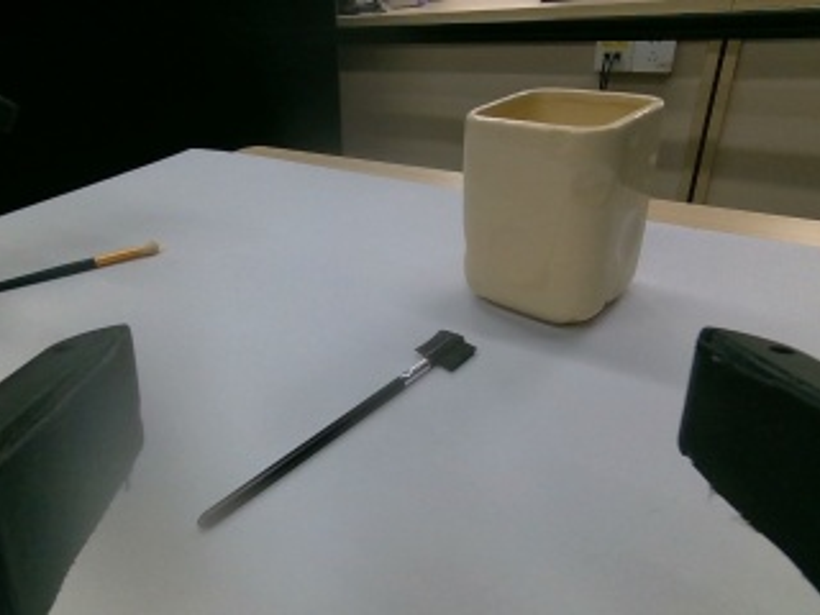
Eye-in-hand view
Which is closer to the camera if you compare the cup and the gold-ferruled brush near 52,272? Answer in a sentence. The cup is closest.
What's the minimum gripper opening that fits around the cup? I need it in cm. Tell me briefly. Around 9.7 cm across.
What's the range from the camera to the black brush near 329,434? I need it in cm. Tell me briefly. 25.2 cm from the camera.
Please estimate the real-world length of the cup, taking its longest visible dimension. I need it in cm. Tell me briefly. Looks like 13.8 cm.
